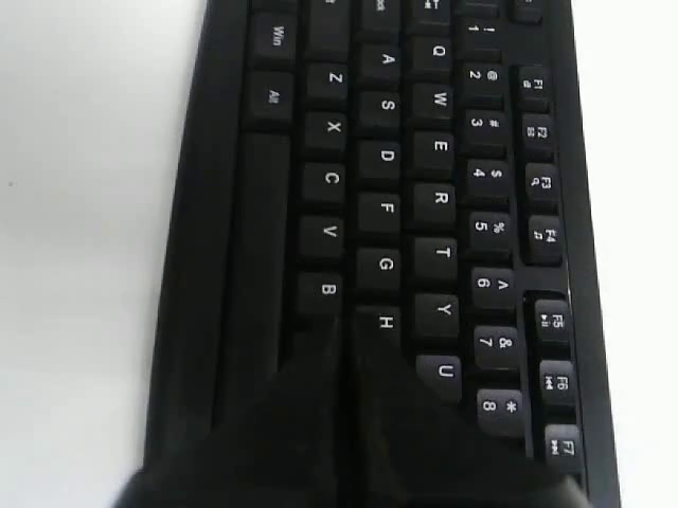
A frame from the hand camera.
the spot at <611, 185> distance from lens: 211 mm
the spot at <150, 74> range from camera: 200 mm
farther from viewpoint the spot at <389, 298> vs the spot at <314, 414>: The spot at <389, 298>
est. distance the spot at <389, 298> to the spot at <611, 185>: 109 mm
